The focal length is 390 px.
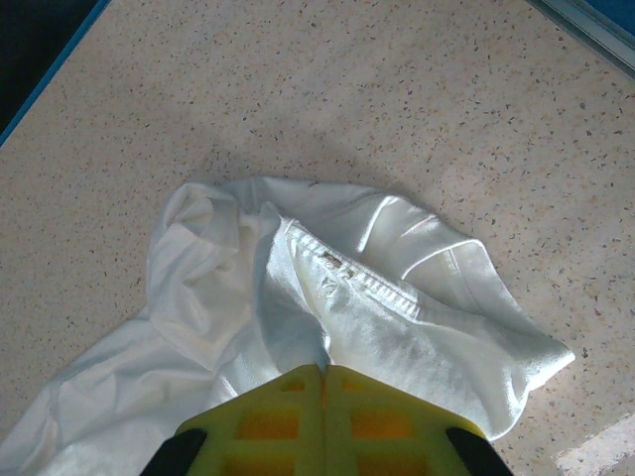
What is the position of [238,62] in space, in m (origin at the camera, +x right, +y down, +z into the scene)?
(-0.074, -0.165, 0.355)

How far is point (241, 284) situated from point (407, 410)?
24.9cm

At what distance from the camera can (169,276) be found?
0.309 meters

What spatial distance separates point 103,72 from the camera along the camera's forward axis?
42.5 cm

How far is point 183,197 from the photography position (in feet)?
1.027

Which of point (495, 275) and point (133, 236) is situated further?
point (133, 236)

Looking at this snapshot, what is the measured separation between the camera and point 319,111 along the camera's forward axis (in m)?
0.320

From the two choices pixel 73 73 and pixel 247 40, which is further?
pixel 73 73

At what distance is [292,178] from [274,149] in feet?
0.104

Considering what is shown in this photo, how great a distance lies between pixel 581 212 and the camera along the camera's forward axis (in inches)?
9.59

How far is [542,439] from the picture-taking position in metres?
0.241

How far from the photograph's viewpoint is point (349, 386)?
3.17 inches

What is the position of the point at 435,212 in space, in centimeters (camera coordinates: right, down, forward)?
(8.3, -2.1, 27.8)

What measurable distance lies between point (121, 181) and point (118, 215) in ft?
0.116

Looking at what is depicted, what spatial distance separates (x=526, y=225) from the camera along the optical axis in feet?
0.837

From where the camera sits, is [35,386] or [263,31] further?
[35,386]

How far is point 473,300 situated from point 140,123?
35.7 centimetres

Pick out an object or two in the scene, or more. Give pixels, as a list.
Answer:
- t-shirt [327,297]
